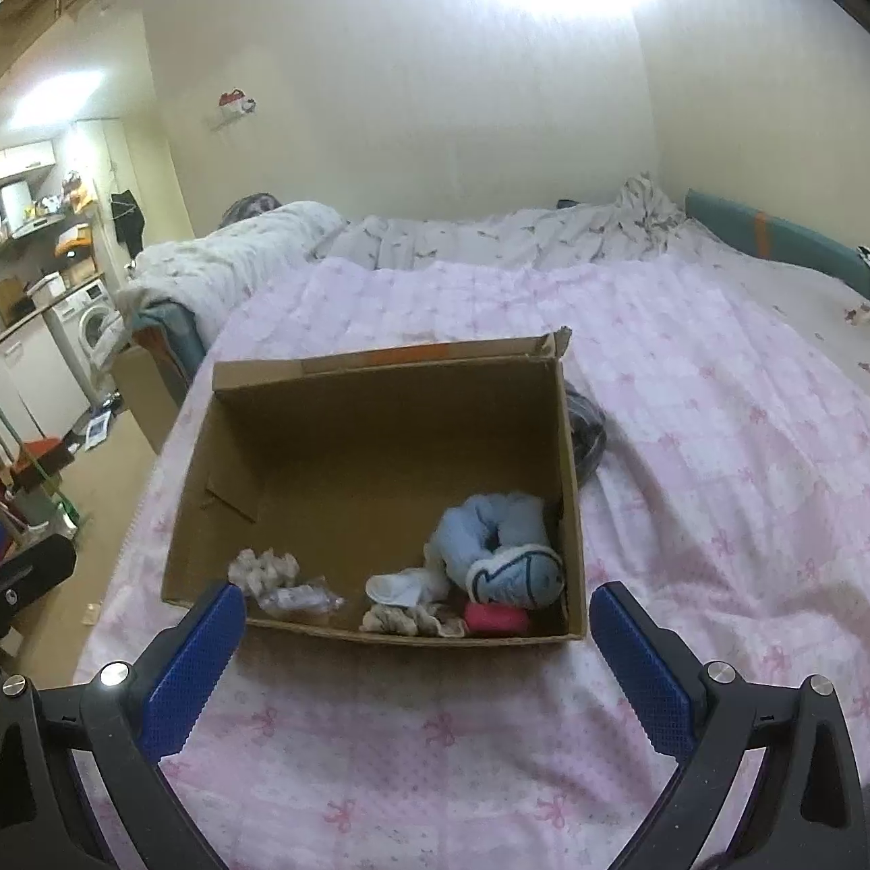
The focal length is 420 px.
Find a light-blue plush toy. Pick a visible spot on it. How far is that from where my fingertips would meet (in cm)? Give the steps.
Where the fingertips would meet: at (423, 581), depth: about 12.9 cm
Light-blue plush toy: at (523, 570), depth: about 24.5 cm
Forward = object depth - fingertip depth = 24.5 - 12.9 = 11.6 cm
Right of the fingertips: about 6.2 cm
Down from the fingertips: about 2.7 cm
Total distance = sqrt(forward^2 + right^2 + down^2) = sqrt(11.6^2 + 6.2^2 + 2.7^2) = 13.4 cm
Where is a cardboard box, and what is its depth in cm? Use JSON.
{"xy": [335, 460], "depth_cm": 38.9}
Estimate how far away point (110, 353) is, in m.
0.776
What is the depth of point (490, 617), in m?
0.258
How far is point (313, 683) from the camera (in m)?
0.268
